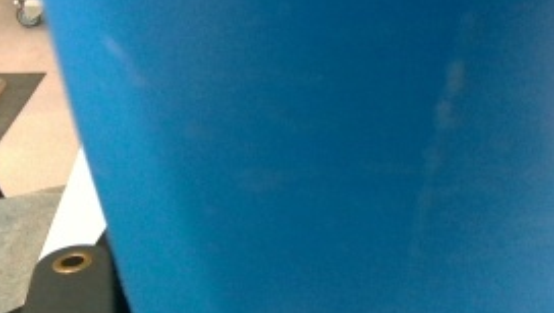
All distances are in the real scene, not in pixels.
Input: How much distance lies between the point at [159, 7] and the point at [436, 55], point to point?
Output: About 1.0 in
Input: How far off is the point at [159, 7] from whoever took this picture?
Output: About 1.5 in
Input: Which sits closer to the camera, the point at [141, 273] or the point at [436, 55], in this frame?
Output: The point at [436, 55]
